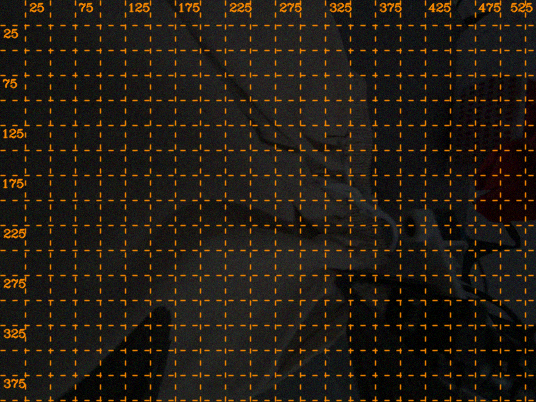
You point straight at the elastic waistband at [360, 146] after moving 4.8 inches to the right and 0.7 inches up.
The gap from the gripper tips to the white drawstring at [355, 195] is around 6.4 inches.
